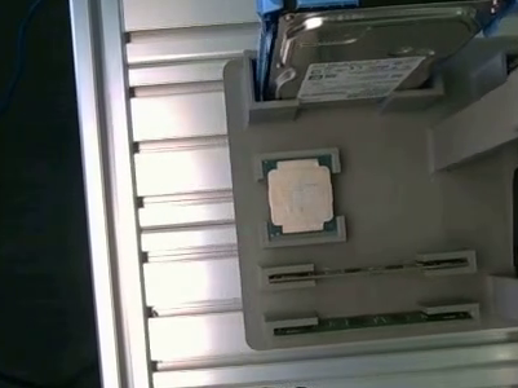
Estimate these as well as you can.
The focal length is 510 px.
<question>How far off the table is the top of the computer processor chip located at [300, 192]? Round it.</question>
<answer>Its top is 2 centimeters up.</answer>
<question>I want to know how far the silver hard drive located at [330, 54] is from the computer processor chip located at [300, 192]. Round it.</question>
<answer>Around 11 centimeters, point to point.</answer>
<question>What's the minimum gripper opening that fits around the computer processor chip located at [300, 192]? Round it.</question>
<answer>Something like 4 centimeters.</answer>
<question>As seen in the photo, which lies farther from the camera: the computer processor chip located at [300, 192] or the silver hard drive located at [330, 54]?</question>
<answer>The computer processor chip.</answer>
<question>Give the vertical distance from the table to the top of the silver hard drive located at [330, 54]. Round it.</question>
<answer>Its top is 15 centimeters up.</answer>
